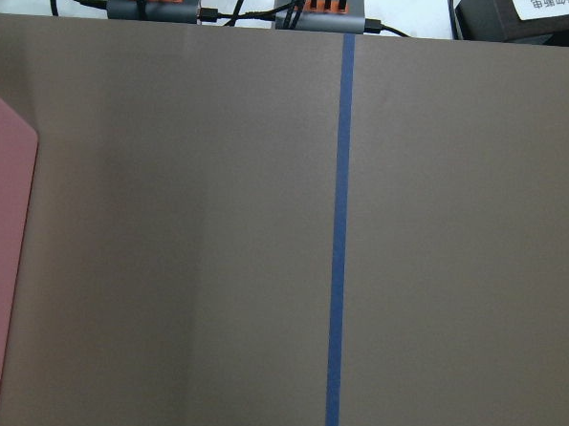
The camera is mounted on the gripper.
In camera coordinates, pixel x=45, y=216 has a depth of 34 centimeters.
From the lens, pixel x=289, y=26 is about 43 centimeters away.
From the look of it, pixel x=288, y=232 is 35 centimeters from the camera.
A straight line from pixel x=236, y=393 to pixel x=21, y=110 would be 28 centimeters long.
Relative to the camera, pixel x=236, y=393 sits at a depth of 33 centimeters.
